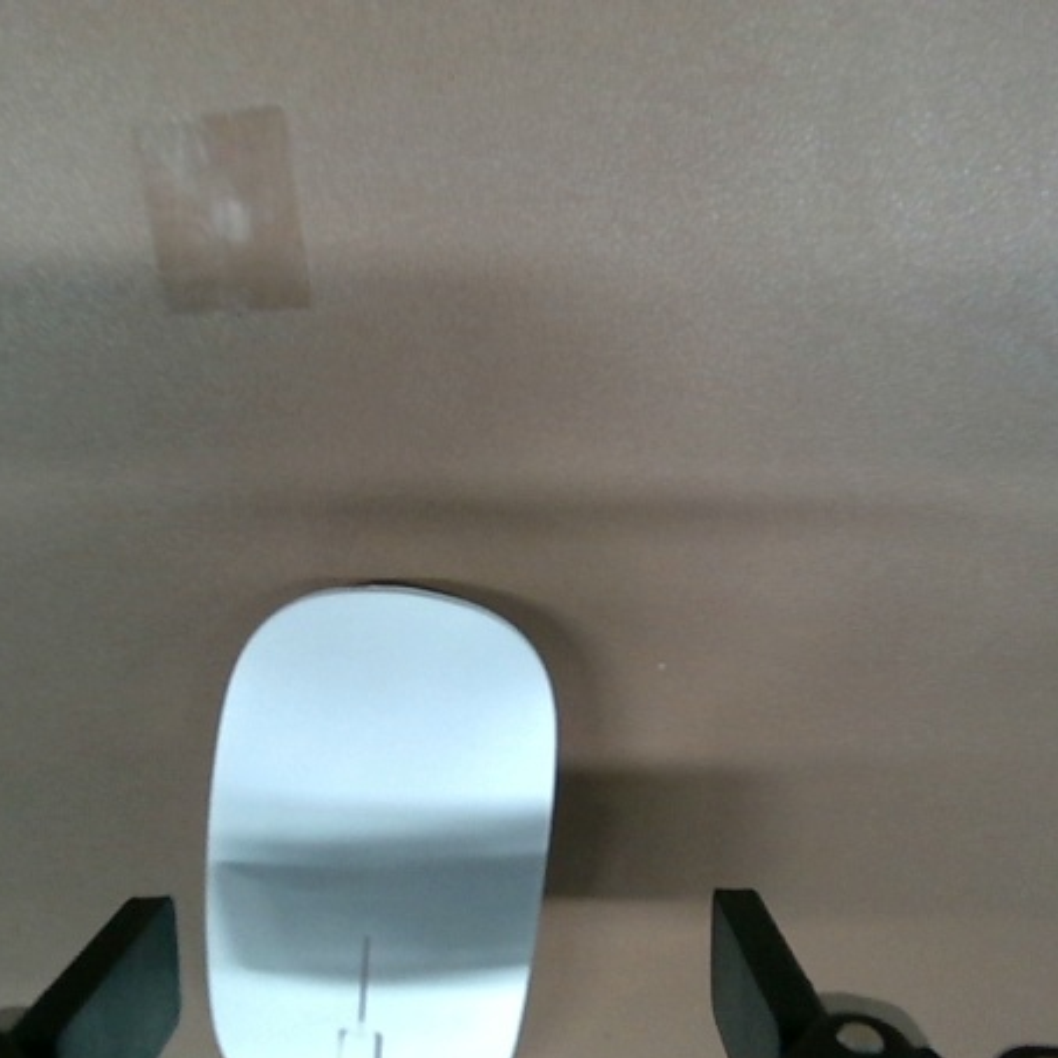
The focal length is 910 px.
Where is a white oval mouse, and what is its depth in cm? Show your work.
Pixel: (383, 793)
Edge pixels: (209, 828), (545, 867)
Size in the image = √((545 - 209)² + (867 - 828)²) = 338 px
True size ≈ 5.9 cm
Distance = focal length × true size / size in the image = 910 × 5.9 / 338 = 15.9 cm
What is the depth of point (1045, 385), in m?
0.149
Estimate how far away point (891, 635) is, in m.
0.163
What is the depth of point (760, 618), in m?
0.162
